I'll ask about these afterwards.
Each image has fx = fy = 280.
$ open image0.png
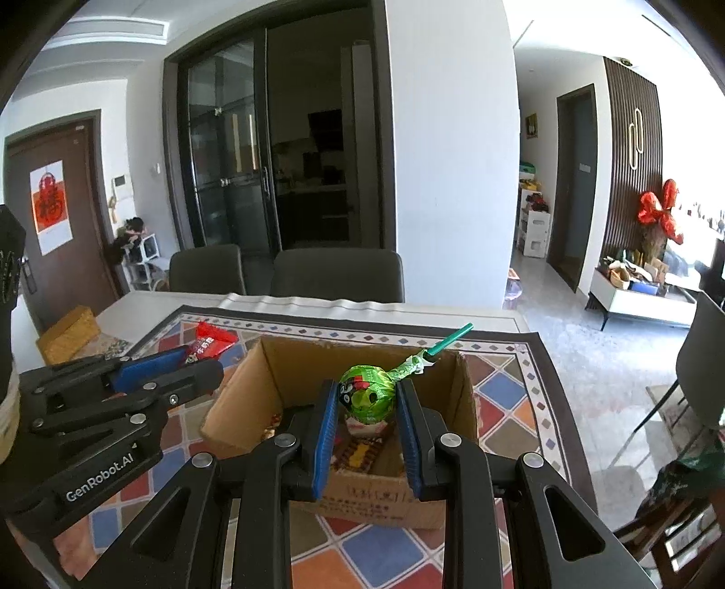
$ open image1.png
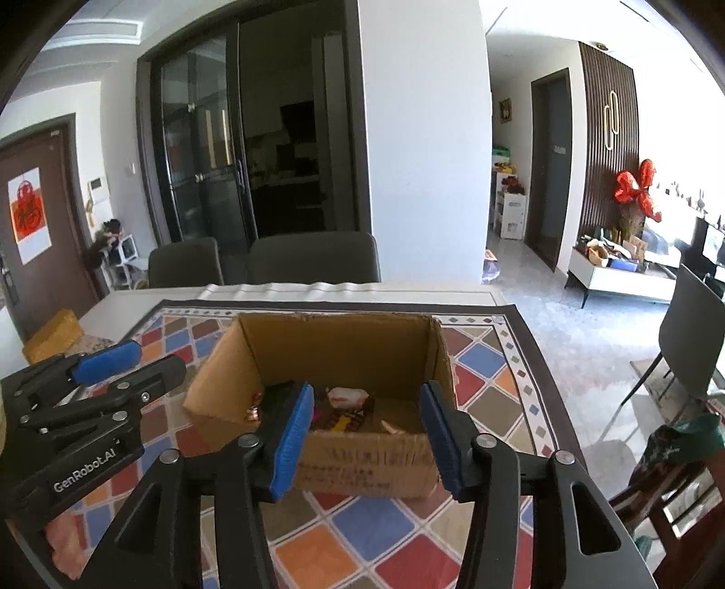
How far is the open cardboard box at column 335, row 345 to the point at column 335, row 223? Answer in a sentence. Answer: As the crow flies, the open cardboard box at column 335, row 345 to the point at column 335, row 223 is 142.9cm.
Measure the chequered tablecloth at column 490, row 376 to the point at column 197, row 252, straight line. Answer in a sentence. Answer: Measured in 3D, the distance from the chequered tablecloth at column 490, row 376 to the point at column 197, row 252 is 94.9cm.
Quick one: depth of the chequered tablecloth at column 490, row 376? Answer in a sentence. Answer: From the viewpoint of this photo, the chequered tablecloth at column 490, row 376 is 40.3cm away.
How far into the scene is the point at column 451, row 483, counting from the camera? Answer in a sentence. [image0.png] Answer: The estimated depth of the point at column 451, row 483 from the camera is 6.2cm.
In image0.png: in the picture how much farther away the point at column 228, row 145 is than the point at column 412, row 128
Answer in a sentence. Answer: The depth of the point at column 228, row 145 minus the depth of the point at column 412, row 128 comes out to 30.6cm.
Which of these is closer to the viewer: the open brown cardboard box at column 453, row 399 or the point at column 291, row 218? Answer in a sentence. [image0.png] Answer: Weighing the open brown cardboard box at column 453, row 399 against the point at column 291, row 218 for camera distance, the nearer is the open brown cardboard box at column 453, row 399.
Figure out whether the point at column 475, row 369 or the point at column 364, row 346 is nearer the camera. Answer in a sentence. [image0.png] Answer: Of the point at column 475, row 369 and the point at column 364, row 346, the one nearer the lens is the point at column 364, row 346.
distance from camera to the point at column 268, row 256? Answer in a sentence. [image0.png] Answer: The image puts the point at column 268, row 256 at a depth of 171.2cm.
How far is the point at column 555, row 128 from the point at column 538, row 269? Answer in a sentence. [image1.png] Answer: In the real scene, the point at column 555, row 128 and the point at column 538, row 269 are separated by 160.7cm, point to point.
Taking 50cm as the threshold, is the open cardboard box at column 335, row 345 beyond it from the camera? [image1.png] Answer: no
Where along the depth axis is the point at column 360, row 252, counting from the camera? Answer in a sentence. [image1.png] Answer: Looking through the camera, the point at column 360, row 252 is about 70.8cm away.
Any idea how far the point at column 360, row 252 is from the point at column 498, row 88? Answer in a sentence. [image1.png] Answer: The distance separating the point at column 360, row 252 and the point at column 498, row 88 is roughly 426.7cm.
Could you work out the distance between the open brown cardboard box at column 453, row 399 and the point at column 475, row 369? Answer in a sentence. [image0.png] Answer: distance from the open brown cardboard box at column 453, row 399 to the point at column 475, row 369 is roughly 20.1cm
